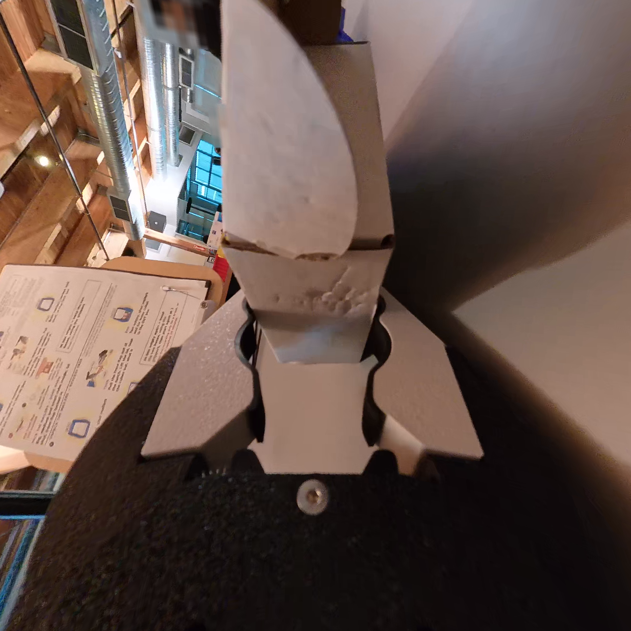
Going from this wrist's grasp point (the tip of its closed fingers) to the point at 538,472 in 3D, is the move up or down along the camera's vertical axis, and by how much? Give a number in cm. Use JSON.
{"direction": "down", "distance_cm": 4.9}

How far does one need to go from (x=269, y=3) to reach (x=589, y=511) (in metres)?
0.181

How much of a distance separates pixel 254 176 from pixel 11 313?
0.656 metres

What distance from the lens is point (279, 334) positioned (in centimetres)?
12.1

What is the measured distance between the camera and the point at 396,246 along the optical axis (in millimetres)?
162

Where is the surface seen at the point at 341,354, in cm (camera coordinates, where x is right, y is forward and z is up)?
(1.3, 13.7, -2.0)

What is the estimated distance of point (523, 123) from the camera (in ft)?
0.339

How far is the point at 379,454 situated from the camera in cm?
6.1

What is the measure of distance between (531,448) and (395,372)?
36 millimetres

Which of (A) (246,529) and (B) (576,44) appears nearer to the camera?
(A) (246,529)

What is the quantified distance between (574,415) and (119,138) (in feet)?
17.709

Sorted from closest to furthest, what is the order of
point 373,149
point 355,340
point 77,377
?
point 373,149, point 355,340, point 77,377

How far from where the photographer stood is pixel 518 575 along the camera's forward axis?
0.135 ft

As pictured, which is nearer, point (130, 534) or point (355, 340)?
point (130, 534)

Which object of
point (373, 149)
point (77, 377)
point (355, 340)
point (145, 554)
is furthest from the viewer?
point (77, 377)

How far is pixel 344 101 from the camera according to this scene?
9.5 centimetres

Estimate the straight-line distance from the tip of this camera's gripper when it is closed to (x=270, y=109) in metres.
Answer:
0.100

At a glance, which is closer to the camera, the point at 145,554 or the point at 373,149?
the point at 145,554

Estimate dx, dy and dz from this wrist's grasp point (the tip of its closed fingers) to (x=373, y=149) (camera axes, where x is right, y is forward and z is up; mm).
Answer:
(19, -66, 40)

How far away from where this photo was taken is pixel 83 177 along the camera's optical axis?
415.4 centimetres

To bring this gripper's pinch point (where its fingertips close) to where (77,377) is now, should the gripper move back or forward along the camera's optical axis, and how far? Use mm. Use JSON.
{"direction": "forward", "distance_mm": 255}

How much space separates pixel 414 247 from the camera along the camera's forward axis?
14.6 cm

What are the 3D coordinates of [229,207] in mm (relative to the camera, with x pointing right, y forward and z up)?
(-24, 73, 30)

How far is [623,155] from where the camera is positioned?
0.239ft

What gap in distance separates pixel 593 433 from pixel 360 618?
6.9 cm

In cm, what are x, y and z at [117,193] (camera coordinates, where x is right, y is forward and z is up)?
(-344.4, 461.2, 212.7)

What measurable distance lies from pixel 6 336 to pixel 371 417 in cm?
66.2
